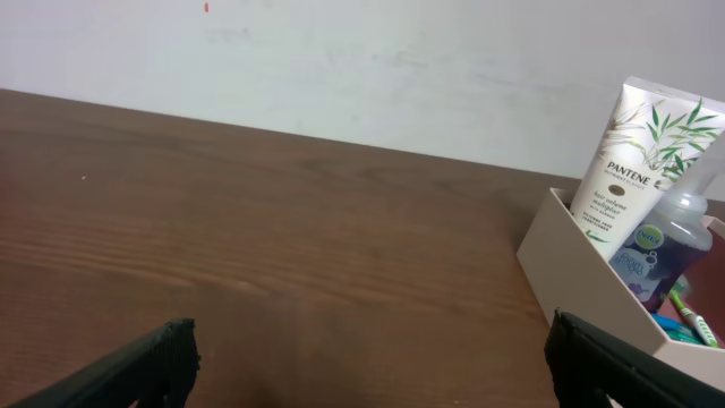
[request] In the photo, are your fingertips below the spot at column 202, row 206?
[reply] Yes.
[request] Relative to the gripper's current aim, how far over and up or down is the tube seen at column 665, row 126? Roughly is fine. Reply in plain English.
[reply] Needs 234 mm right and 2 mm up to point at the tube seen at column 665, row 126.
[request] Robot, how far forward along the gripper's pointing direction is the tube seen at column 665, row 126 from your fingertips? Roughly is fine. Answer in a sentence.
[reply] I'd say 211 mm.
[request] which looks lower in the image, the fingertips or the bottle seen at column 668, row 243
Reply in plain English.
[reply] In the image, the fingertips appear lower than the bottle seen at column 668, row 243.
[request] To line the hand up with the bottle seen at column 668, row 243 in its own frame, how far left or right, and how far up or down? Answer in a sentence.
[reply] The alignment correction needed for the bottle seen at column 668, row 243 in the gripper's frame is 278 mm right and 106 mm down.
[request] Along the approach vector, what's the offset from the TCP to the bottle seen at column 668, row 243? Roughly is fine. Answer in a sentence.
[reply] I'd say 213 mm.
